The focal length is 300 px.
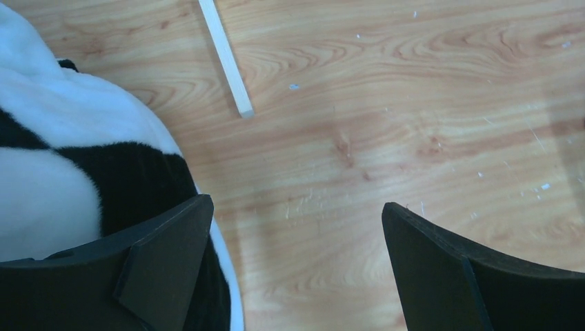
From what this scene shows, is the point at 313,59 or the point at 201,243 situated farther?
the point at 313,59

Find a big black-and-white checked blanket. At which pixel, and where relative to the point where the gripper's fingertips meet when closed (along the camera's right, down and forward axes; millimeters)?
[62, 158], offset (-84, -22, -43)

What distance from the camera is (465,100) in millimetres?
299

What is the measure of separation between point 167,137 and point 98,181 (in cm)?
11.2

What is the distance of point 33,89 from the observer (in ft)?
0.47

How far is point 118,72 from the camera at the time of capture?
0.906ft

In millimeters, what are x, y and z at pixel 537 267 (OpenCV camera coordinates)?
(61, 25, 74)

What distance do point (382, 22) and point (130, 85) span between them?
0.829 ft

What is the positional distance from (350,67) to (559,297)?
0.27 meters

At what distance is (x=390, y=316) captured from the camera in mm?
281

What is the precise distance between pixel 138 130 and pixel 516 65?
0.35 m

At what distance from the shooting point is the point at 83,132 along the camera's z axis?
0.13m

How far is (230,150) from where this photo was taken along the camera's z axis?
11.01 inches

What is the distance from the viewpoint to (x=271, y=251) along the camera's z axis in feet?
0.91

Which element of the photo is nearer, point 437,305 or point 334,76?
point 437,305

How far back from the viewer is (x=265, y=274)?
27.5 cm

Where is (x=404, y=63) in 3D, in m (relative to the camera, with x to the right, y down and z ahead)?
(0.107, -0.105, 0.296)
